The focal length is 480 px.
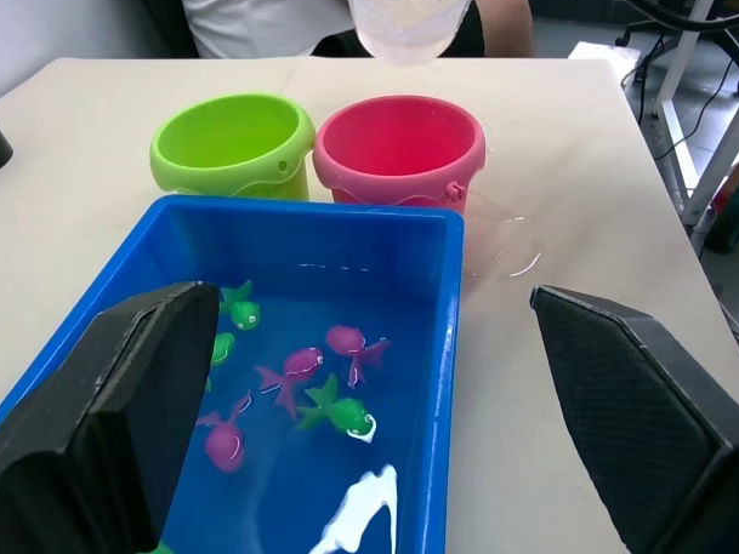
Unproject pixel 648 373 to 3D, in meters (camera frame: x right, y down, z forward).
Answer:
(0.038, 0.013, 0.065)

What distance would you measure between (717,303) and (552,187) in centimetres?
15.9

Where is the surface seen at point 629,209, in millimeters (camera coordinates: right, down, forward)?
(216, -56, 395)

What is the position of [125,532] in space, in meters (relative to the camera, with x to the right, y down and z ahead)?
(-0.032, 0.034, 0.062)

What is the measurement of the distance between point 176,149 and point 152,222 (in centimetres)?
9.2

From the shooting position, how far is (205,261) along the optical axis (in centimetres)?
33.3

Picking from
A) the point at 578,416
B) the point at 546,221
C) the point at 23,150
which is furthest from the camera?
the point at 23,150

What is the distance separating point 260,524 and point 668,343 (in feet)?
0.672

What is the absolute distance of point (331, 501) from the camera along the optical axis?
0.223m

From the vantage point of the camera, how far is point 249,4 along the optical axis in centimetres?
87.2

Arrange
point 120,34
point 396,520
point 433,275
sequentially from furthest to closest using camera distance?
1. point 120,34
2. point 433,275
3. point 396,520

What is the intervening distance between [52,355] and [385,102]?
275 mm

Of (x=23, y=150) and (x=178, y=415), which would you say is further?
(x=23, y=150)

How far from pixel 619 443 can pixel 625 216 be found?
0.369m

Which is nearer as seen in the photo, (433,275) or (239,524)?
(239,524)

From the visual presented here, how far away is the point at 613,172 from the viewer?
1.428ft

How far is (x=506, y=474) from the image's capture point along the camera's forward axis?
0.229 m

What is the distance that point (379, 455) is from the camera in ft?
0.776

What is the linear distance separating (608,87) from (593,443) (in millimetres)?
600

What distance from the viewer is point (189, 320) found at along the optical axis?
0.079m

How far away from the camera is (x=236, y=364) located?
0.279m

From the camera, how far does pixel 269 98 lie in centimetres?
37.7
